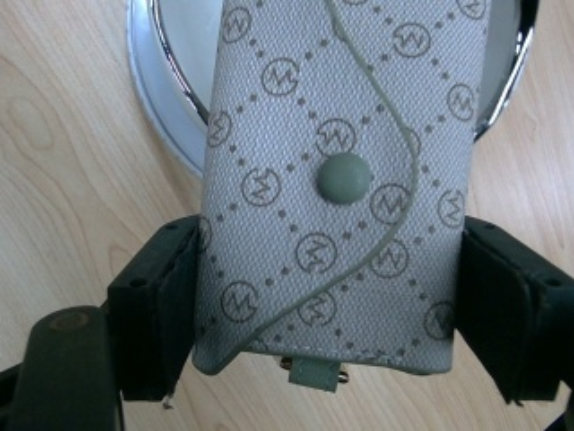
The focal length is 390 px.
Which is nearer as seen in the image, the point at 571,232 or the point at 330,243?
the point at 330,243

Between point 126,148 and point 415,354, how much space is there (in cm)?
16.2

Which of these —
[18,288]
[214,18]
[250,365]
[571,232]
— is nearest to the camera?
[214,18]

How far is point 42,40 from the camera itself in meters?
0.17

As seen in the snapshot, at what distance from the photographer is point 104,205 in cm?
18.8

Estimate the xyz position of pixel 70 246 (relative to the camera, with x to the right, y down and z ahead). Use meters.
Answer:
(-0.102, 0.015, 0.185)

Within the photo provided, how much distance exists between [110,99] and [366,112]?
0.488 feet

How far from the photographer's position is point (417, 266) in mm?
80

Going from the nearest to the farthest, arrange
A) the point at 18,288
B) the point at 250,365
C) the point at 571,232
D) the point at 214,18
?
1. the point at 214,18
2. the point at 18,288
3. the point at 250,365
4. the point at 571,232

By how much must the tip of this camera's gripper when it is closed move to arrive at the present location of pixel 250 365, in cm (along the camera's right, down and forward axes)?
(-3.1, 7.9, 11.0)

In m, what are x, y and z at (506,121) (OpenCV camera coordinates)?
(0.153, -0.065, 0.267)

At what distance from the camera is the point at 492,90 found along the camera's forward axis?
132 millimetres

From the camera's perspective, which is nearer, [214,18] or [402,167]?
[402,167]

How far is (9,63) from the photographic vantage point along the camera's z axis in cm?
17.0

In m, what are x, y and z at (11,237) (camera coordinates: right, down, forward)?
(-0.124, 0.010, 0.177)

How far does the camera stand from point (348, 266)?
81mm

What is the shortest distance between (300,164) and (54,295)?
0.16 metres

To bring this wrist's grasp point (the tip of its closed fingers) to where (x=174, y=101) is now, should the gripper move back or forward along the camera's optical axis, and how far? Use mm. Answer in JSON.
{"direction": "forward", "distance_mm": 69}

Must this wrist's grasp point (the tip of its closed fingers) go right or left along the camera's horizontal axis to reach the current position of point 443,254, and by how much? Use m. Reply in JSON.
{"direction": "right", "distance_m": 0.022}

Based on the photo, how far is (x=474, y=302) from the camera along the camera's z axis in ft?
0.26

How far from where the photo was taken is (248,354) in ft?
0.73

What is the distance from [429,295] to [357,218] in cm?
2.2

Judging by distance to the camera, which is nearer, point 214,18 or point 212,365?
point 212,365

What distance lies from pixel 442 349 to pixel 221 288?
0.158ft

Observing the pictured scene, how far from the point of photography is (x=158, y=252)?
0.08 meters

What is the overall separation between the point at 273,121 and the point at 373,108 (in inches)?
0.81

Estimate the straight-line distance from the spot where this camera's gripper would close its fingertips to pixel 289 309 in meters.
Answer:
0.04
